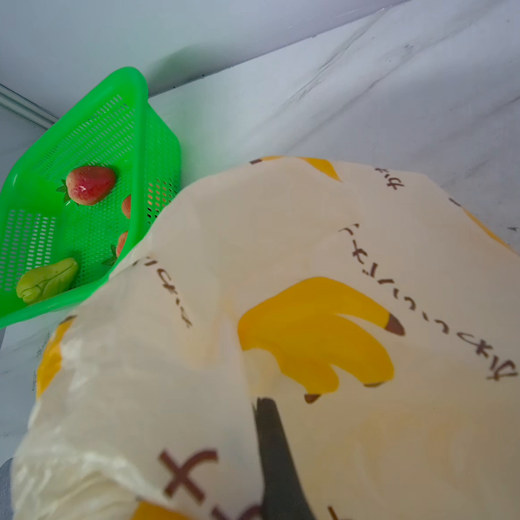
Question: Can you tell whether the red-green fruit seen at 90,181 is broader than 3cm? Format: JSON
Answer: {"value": true}

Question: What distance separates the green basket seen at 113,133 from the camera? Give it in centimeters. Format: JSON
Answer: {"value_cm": 43.7}

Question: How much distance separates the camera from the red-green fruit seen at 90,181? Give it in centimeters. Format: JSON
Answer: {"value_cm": 46.8}

